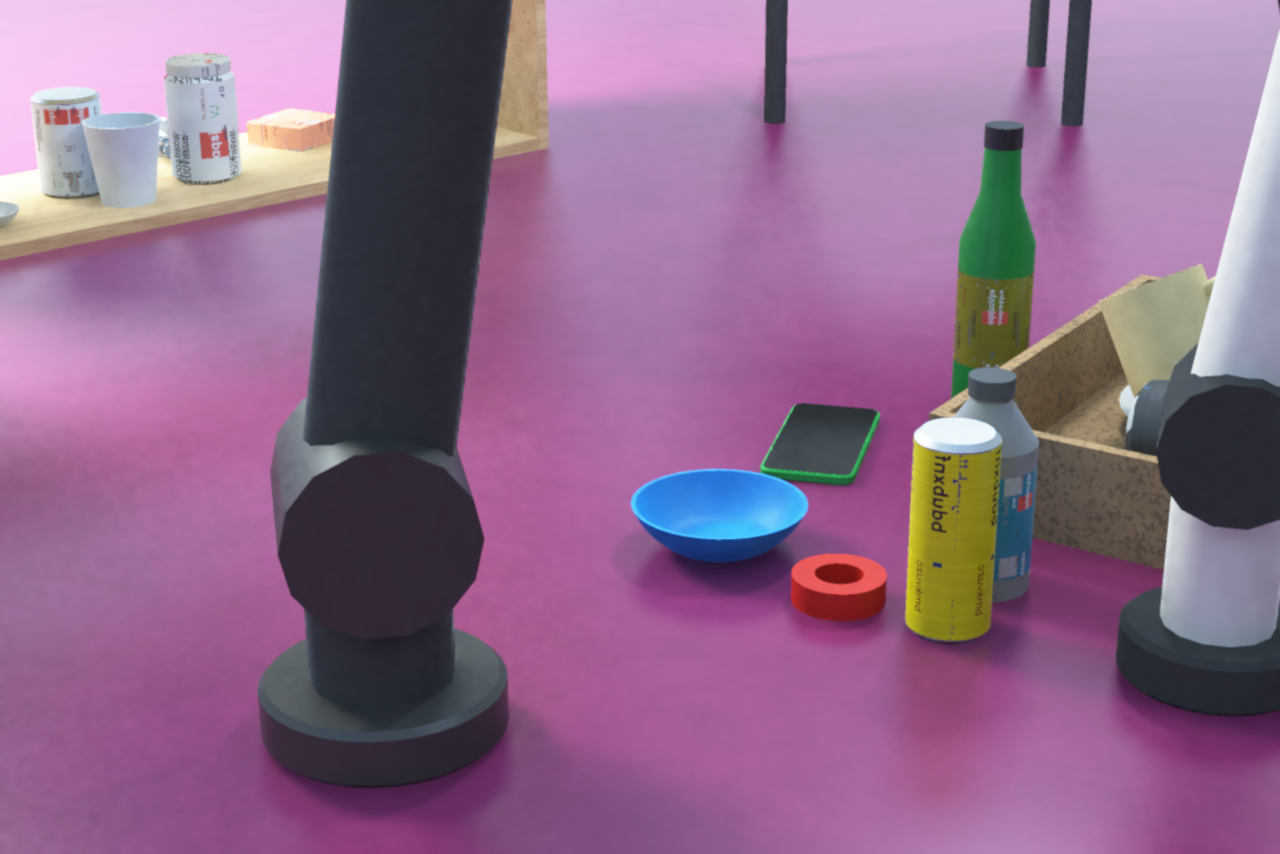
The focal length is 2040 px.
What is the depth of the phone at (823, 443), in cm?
157.4
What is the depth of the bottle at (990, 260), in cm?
158.4
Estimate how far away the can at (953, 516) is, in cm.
126.4
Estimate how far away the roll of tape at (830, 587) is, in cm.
130.2
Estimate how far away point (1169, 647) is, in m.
1.19
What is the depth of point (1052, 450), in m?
1.39
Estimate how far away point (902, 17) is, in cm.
334.8
